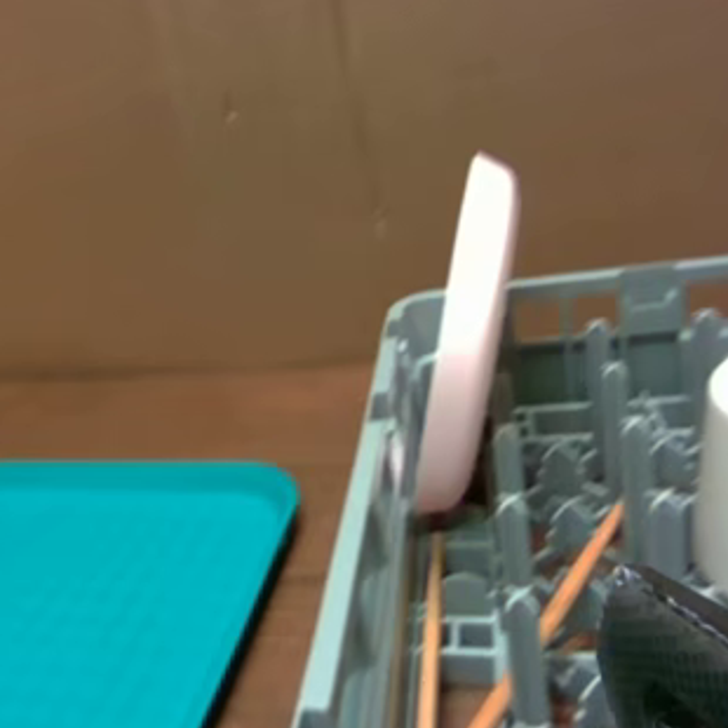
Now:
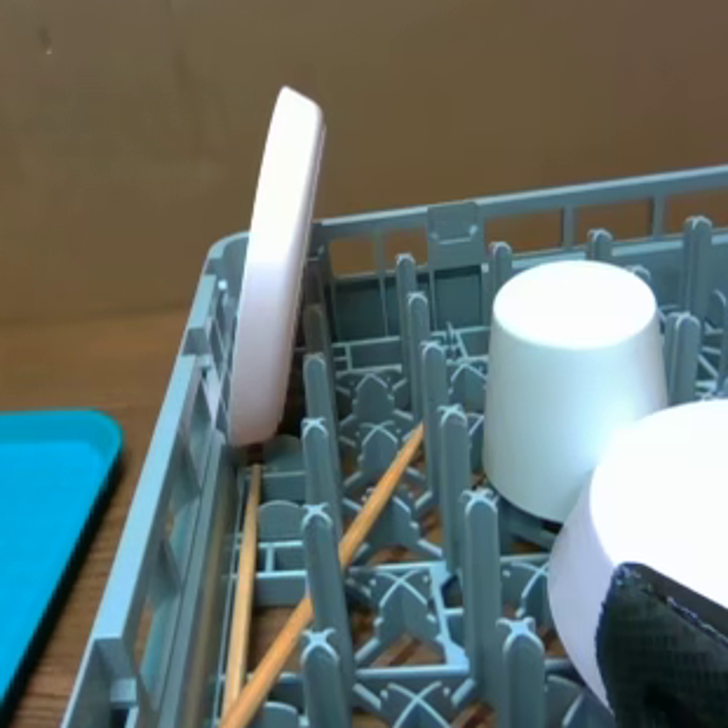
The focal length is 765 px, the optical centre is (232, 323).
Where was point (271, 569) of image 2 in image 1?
[456, 645]
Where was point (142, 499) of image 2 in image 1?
[339, 566]
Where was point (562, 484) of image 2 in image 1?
out of view
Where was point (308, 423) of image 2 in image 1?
[505, 500]
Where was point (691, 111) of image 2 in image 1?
out of view
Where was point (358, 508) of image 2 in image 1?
[551, 589]
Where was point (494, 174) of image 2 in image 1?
[693, 234]
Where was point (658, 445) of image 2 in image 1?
out of view
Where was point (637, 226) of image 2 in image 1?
out of view
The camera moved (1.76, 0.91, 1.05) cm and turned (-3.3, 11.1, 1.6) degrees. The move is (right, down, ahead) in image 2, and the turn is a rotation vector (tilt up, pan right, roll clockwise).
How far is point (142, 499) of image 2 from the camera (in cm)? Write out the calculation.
Match in image 1: (339, 566)
Lens distortion: small
Corrected for the turn = (339, 566) rotated by (3.3, -11.1, -1.6) degrees = (195, 515)
Shift in x = 195 - 142 = 53 px
Pixels from centre = 195 - 232 = -37 px
Depth = (focal length × move right - pixels from centre × move ahead) / shift = (765 × 1.76 - (-37) × 1.05) / 53 = (1346.4 - (-38.85)) / 53 = 1385.25 / 53 = 26.1 cm
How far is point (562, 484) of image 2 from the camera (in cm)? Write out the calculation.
Match in image 1: out of view, so can't triangulate
Depth by eye ≈ 28.9 cm
